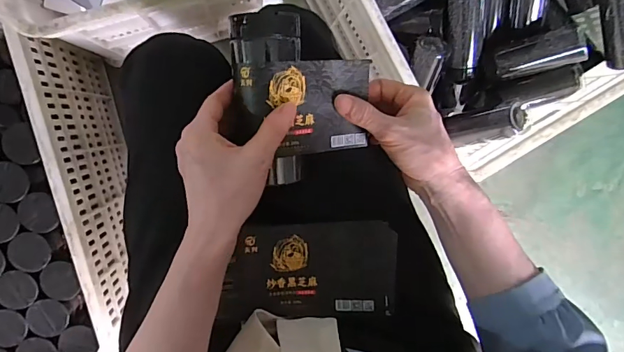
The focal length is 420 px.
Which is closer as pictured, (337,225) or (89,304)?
(337,225)

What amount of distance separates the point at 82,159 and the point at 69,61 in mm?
187

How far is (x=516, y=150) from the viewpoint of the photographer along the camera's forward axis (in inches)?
26.87

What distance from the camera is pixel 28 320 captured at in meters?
0.658

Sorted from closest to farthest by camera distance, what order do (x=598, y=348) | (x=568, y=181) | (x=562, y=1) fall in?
(x=598, y=348) < (x=562, y=1) < (x=568, y=181)

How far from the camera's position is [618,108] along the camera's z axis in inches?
40.59

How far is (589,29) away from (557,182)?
414mm

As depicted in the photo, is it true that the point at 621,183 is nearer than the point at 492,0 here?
No

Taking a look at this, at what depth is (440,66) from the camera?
0.756m

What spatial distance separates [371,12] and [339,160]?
0.230 meters

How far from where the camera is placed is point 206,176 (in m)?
0.338

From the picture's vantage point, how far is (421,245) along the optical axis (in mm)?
455

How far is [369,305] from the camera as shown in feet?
1.386

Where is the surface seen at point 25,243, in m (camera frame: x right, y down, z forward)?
(-0.444, 0.104, 0.644)

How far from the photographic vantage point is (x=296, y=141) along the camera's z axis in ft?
1.273

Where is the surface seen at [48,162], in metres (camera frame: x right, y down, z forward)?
(-0.385, -0.020, 0.606)

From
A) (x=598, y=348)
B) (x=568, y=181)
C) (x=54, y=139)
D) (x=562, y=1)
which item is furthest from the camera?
(x=568, y=181)

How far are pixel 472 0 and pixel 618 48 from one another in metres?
0.248

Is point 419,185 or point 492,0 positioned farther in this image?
point 492,0

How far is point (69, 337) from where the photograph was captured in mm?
673

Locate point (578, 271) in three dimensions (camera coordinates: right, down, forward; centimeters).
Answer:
(68.7, 24.7, 110.3)

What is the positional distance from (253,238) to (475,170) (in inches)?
16.57

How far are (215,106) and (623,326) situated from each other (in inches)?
51.42
